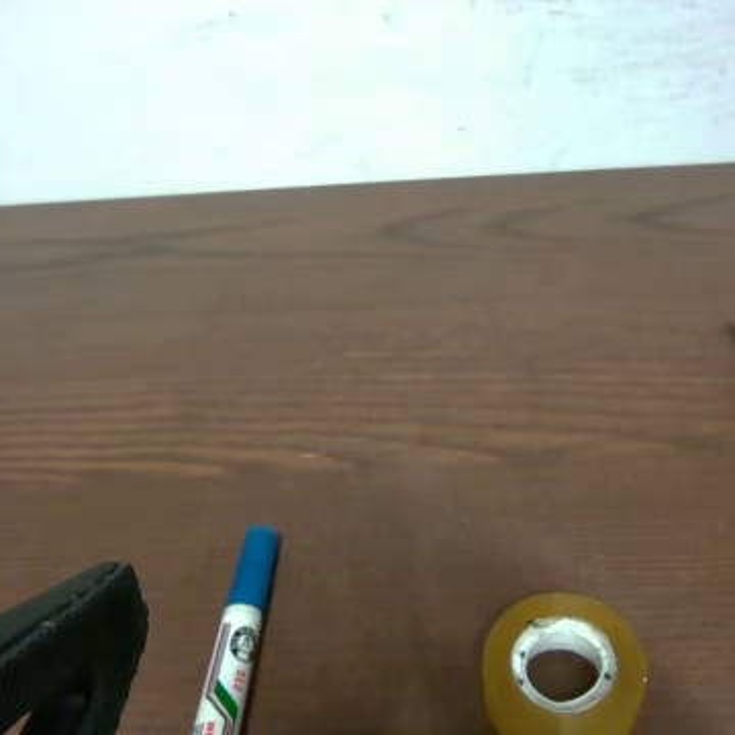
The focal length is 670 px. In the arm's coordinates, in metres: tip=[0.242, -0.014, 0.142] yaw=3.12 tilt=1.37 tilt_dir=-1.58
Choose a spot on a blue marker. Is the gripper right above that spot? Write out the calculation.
Blue marker: pixel (243, 650)
Where the gripper would land: below the picture
Error right in the picture: about -0.081 m
Error up in the picture: about 0.073 m
Picture right, in the arm's axes = (cos(yaw), sin(yaw)) = (cos(3.12), sin(3.12)) = (-1.000, 0.022)
Picture up, in the arm's axes = (-sin(yaw), cos(yaw)) = (-0.022, -1.000)
Move = error right * picture right + error up * picture up = -0.081 * (-1.000, 0.022) + 0.073 * (-0.022, -1.000) = (0.079, -0.075) m
Target = tip + move = (0.242, -0.014) + (0.079, -0.075) = (0.321, -0.089) m
Length of the move = sqrt(0.079^2 + (-0.075)^2) = 0.109 m
Lined up (within 0.02 m)? 0.109 >= 0.02, so no
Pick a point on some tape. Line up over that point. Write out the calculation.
Tape: pixel (560, 621)
Where the gripper would land: below the picture
Error right in the picture: about 0.035 m
Error up in the picture: about 0.079 m
Picture right, in the arm's axes = (cos(yaw), sin(yaw)) = (cos(3.12), sin(3.12)) = (-1.000, 0.022)
Picture up, in the arm's axes = (-sin(yaw), cos(yaw)) = (-0.022, -1.000)
Move = error right * picture right + error up * picture up = 0.035 * (-1.000, 0.022) + 0.079 * (-0.022, -1.000) = (-0.037, -0.078) m
Target = tip + move = (0.242, -0.014) + (-0.037, -0.078) = (0.205, -0.092) m
Length of the move = sqrt((-0.037)^2 + (-0.078)^2) = 0.086 m
Lined up before the move (within 0.02 m)? 0.086 >= 0.02, so no
